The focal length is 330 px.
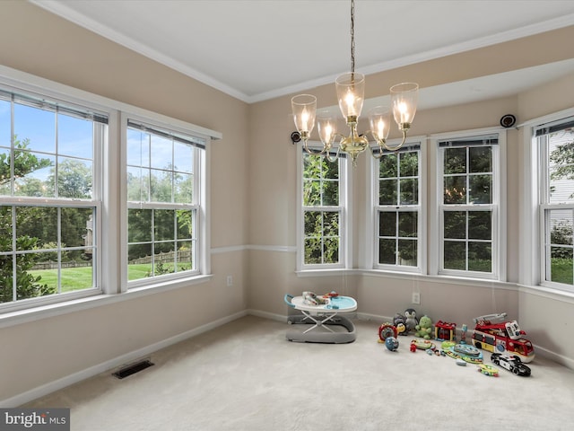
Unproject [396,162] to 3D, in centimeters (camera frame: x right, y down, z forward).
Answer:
(131, -63, 396)

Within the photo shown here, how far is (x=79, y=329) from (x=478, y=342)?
3.44 metres

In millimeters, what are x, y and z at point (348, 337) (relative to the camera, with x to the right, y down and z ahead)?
(604, 1195, 3270)

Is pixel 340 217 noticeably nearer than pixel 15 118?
No

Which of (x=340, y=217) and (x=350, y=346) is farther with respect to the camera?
(x=340, y=217)

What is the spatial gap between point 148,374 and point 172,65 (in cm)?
273

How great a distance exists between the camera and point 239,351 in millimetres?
3061

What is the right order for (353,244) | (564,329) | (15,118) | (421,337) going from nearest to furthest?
(15,118) → (564,329) → (421,337) → (353,244)

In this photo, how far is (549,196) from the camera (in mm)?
3062

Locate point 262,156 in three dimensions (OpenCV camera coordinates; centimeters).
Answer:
(-31, -73, 416)

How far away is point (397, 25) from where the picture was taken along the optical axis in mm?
2598

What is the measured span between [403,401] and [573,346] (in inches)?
64.8

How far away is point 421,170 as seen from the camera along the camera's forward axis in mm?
3754

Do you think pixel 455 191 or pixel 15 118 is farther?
pixel 455 191

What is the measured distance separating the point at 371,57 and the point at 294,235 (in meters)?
2.06

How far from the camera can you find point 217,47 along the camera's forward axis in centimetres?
295

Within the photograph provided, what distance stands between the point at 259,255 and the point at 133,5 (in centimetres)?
279

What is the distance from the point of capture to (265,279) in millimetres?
4141

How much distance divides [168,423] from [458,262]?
3172 millimetres

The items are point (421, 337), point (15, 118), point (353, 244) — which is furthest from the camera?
point (353, 244)

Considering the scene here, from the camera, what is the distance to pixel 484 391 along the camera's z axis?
2369 millimetres

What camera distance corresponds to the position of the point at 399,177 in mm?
3941

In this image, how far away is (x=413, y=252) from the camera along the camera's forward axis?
3.87 metres
